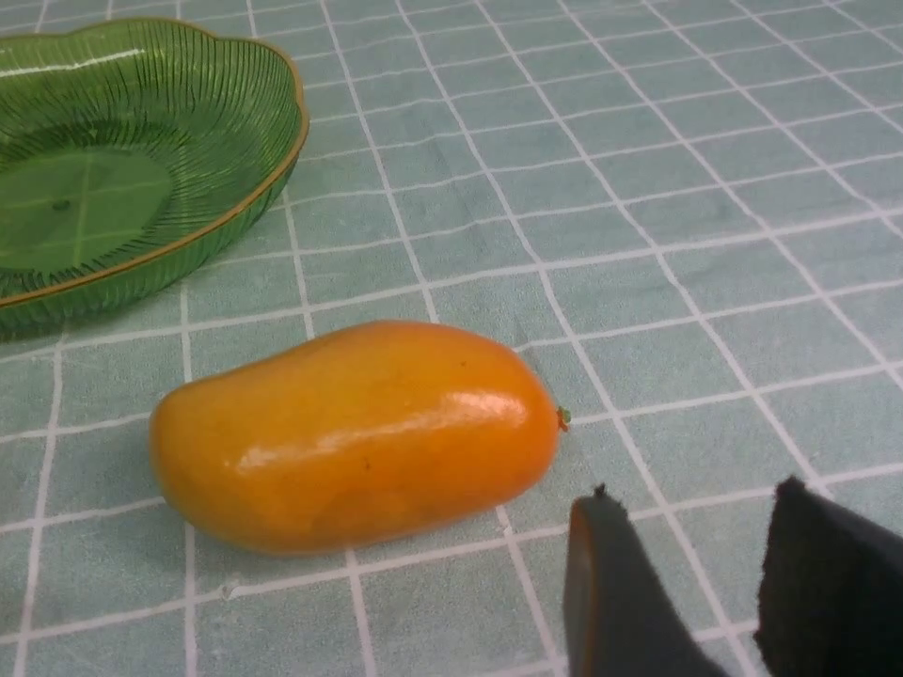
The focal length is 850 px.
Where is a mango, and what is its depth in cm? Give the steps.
Position in the image: (329, 449)
Opposite edges: (163, 496), (541, 383)
Size in pixels = sqrt((541 - 163)^2 + (496 - 383)^2) = 395 px
True size: about 11.2 cm
Depth = focal length * true size / size in pixels = 850 * 11.2 / 395 = 24.1 cm
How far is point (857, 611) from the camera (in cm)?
9.3
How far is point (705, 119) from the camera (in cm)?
41.8
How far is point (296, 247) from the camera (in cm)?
37.3
